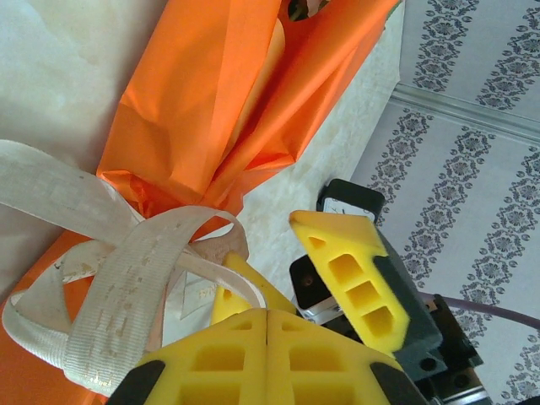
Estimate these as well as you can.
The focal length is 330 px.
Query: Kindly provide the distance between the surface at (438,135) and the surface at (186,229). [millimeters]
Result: around 782 mm
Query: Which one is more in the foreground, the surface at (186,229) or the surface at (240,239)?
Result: the surface at (186,229)
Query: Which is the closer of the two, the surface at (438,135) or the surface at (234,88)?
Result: the surface at (234,88)
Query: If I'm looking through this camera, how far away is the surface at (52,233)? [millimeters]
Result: around 159 mm
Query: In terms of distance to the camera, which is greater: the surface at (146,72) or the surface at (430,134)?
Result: the surface at (430,134)
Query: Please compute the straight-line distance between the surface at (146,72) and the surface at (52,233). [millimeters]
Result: around 89 mm
